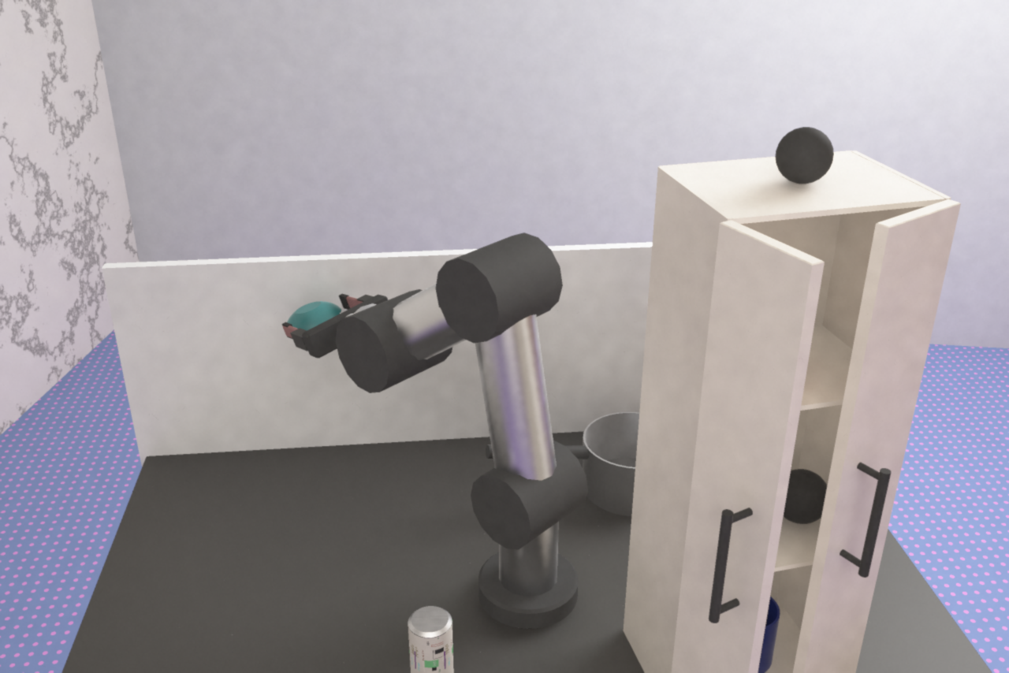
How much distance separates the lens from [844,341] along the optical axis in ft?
3.791

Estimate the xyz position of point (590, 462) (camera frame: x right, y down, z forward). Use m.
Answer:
(0.140, 0.205, 1.579)

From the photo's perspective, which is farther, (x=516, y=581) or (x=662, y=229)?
(x=516, y=581)

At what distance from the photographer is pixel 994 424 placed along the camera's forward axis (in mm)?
3340

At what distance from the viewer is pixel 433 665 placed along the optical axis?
3.866 feet

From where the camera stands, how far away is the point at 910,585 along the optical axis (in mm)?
1429

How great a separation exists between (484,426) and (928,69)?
2.485m

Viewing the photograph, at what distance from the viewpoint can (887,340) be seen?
37.87 inches

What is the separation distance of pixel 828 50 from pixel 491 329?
2.711 m

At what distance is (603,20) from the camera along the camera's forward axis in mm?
3471

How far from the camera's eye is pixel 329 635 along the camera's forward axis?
133.9cm

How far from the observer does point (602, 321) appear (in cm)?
170.0

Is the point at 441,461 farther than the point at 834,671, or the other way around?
the point at 441,461

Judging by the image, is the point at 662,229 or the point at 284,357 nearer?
the point at 662,229

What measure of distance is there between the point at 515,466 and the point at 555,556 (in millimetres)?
170

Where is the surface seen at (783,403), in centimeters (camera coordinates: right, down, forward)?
(25.1, 6.0, 87.7)

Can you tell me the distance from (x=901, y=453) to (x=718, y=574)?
271 mm
